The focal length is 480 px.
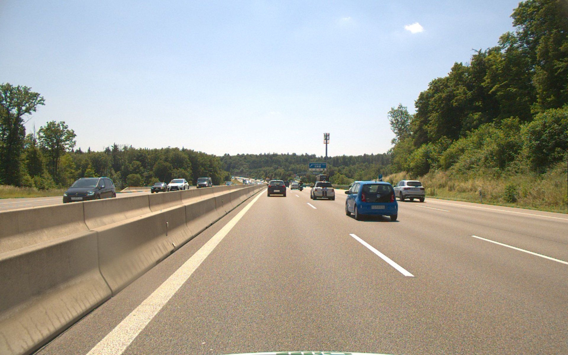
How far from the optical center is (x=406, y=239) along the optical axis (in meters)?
12.4

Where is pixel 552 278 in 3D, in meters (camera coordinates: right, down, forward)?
(4.27, 1.59, 7.72)

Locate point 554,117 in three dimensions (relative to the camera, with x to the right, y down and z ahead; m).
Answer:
(21.20, -4.38, 38.13)

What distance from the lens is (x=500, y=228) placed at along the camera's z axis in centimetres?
1558

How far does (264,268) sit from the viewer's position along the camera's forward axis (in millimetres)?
8145

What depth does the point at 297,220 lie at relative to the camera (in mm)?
17684

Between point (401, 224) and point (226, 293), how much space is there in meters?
11.4

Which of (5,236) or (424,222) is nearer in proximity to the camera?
(5,236)

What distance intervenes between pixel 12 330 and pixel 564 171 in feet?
125

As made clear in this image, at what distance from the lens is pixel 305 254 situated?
32.0 ft

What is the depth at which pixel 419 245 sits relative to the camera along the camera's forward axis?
11.3 meters

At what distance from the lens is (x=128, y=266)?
695cm

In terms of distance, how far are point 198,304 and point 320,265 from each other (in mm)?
3199

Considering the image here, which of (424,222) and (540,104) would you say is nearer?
(424,222)

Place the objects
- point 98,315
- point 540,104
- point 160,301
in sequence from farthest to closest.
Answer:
point 540,104 → point 160,301 → point 98,315

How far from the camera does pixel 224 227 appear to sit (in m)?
14.9

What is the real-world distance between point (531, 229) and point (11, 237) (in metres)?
14.6

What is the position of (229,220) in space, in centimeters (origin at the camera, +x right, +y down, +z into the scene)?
(-216, 159, 1748)

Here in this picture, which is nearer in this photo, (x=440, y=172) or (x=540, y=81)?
(x=540, y=81)

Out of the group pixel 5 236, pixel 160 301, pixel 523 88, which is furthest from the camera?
pixel 523 88

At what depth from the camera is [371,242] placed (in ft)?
38.4

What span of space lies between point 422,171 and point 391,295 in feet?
220

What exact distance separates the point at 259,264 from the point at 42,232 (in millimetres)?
4519
